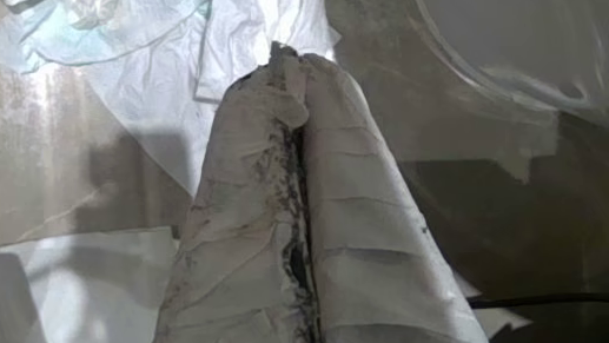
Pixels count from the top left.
[request] What depth would a depth sensor at the camera report for point (521,93)?
a. 65.3 cm b. 34.6 cm
[reply] a
[request] What's the camera depth reading for point (157,144)?
a. 110.1 cm b. 62.1 cm c. 35.0 cm
[reply] b
[request] What's the as-the-crow-flies distance from point (157,144) to point (441,79)?
a. 3.5 cm b. 6.7 cm c. 12.6 cm d. 23.9 cm
[reply] d
[request] What's the depth to point (561,163)?
a. 127.2 cm b. 65.8 cm c. 246.0 cm
[reply] b
